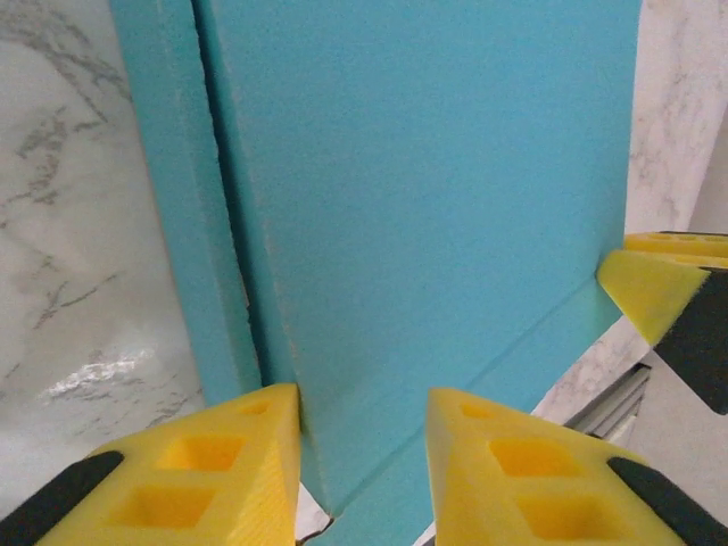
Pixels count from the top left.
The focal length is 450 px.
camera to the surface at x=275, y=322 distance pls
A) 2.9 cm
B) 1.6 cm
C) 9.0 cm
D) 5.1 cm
C
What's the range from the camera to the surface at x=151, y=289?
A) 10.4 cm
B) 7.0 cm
A
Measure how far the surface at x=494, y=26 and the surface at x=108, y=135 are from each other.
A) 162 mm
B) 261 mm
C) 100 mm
C
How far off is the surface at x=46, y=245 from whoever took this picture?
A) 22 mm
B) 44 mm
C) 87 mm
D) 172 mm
C
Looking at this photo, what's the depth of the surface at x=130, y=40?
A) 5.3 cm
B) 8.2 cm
B
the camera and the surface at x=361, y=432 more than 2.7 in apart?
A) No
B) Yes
B
